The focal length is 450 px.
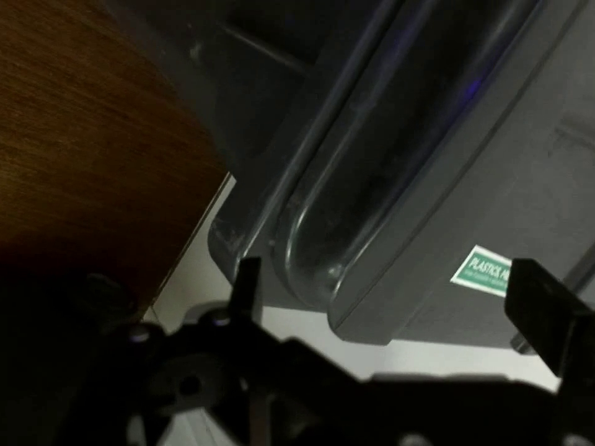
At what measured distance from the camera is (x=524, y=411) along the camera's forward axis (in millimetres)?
87

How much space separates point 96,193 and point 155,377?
41.24 inches

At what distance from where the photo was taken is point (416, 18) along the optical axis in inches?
8.85

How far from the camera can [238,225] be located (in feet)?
0.88

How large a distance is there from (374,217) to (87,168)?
91.1 cm

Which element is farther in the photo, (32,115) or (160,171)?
(160,171)

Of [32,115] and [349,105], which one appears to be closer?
[349,105]

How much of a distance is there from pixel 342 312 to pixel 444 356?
0.52 meters

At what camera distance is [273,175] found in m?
0.26

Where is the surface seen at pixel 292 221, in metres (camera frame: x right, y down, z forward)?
(-0.003, -0.001, 0.258)

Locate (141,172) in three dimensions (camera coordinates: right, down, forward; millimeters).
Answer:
(-370, -120, 1082)

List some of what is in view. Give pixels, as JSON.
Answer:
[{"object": "lid", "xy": [556, 185]}]

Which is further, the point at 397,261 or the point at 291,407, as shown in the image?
the point at 397,261

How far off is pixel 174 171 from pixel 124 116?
0.18 m

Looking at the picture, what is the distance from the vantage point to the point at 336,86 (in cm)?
23.8

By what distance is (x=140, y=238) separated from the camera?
46.18 inches

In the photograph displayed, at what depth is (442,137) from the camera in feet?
0.80

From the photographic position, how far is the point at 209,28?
39.8 centimetres
